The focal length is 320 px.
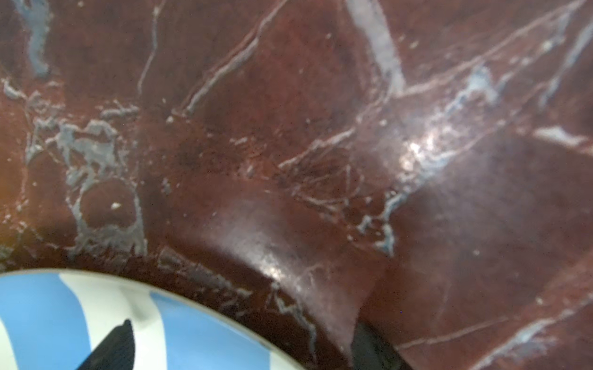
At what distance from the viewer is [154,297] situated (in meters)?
0.093

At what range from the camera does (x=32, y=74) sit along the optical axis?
0.076 metres

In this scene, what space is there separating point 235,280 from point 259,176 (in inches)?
1.34

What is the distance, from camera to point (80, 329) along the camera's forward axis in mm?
105

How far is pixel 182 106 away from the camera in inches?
3.11

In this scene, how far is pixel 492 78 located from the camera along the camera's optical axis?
0.076 metres

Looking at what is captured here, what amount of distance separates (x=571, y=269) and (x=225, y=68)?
0.317 feet

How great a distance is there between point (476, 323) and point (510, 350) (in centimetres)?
1.2

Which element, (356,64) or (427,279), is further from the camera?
(427,279)

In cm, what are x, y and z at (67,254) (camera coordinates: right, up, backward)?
(-7.8, -2.2, -9.9)

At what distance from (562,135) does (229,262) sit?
0.086m

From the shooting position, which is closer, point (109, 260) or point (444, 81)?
point (444, 81)

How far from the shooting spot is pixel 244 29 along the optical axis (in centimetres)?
7.2

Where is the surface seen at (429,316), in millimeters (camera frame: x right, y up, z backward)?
(36, -34, -101)

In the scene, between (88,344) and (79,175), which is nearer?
(79,175)

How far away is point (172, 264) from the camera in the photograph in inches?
3.88

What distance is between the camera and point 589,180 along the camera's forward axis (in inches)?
3.32

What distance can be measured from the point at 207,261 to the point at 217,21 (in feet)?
0.211

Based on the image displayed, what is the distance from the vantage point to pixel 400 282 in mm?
97

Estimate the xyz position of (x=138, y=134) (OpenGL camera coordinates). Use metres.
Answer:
(-0.044, 0.013, -0.082)
